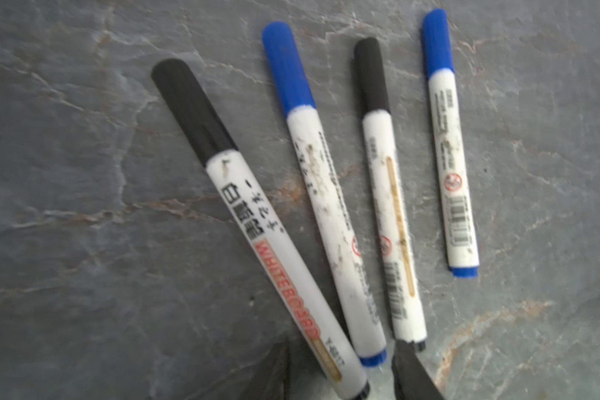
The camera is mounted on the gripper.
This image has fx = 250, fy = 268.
> Tell me the sideways offset of the blue cap at (278, 38) relative to the end effector.
0.022 metres left
> Would the blue cap at (278, 38) remain out ahead of the end effector after it moves 0.11 metres forward?
no
> Am I, at my fingertips, closer than 0.22 metres to the black cap at (187, 100)?
yes
> Where's the pen at (228, 171) relative to you, gripper frame, all three ways?
0.037 metres left, 0.061 metres up, 0.025 metres forward
> Would you say the end effector should go up or down, in its camera view, to point directly at the blue cap at (278, 38)?
up
